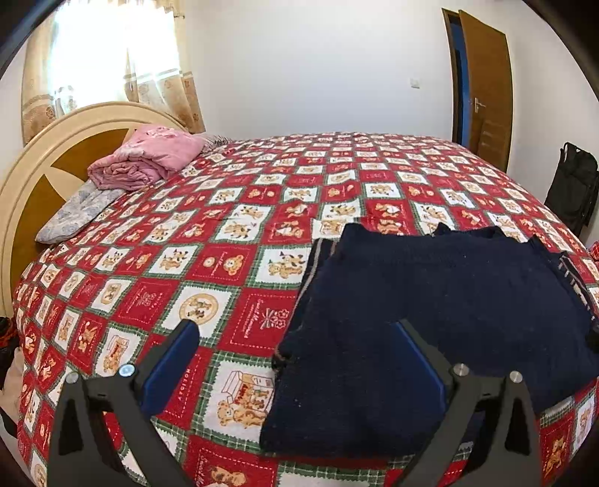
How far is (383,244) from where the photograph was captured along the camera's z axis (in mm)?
272

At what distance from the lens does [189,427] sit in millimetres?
141

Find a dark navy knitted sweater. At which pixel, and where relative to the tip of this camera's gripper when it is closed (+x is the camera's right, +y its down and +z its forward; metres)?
(431,292), offset (0.142, 0.005, 0.073)

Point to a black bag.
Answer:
(573, 184)

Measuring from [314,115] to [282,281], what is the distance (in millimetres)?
1905

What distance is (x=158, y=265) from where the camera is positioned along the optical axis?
329 mm

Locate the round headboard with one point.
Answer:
(34,187)

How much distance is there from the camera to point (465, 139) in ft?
5.020

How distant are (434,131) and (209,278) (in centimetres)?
236.7

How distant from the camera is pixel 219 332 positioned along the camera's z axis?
225 millimetres

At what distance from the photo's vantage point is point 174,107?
128.0 centimetres

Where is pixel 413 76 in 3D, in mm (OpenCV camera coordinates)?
(1094, -1623, 1396)

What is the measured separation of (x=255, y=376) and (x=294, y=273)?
0.142 m

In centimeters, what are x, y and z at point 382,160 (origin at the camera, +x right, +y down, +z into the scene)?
(28.5, -30.0, 64.7)

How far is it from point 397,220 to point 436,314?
216mm

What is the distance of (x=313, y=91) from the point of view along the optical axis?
1.590m

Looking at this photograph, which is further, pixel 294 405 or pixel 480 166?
pixel 480 166

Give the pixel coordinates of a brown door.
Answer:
[487, 82]

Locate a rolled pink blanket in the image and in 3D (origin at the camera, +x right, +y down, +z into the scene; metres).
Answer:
[150,157], at (-0.599, -0.402, 0.757)

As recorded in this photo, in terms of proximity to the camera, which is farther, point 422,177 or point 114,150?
point 114,150

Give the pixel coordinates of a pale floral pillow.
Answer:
[75, 214]

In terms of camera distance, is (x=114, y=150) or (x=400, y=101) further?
(x=400, y=101)

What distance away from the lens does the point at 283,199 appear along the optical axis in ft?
1.560
